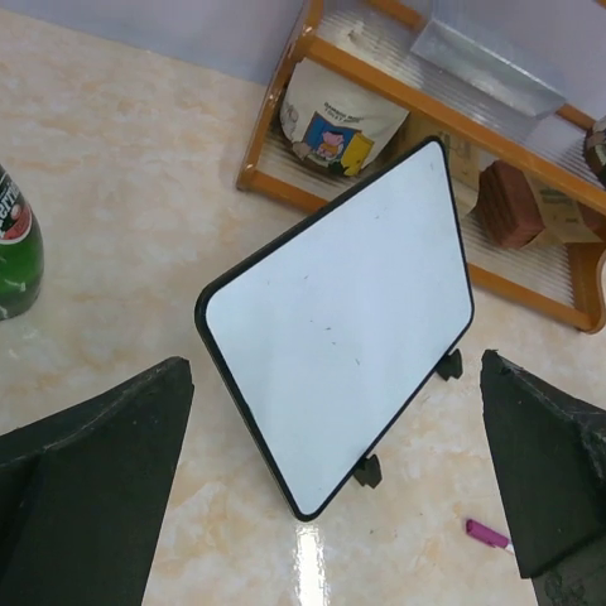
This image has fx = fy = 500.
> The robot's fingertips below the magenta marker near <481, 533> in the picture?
No.
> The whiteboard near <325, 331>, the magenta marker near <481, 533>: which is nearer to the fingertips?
The whiteboard.
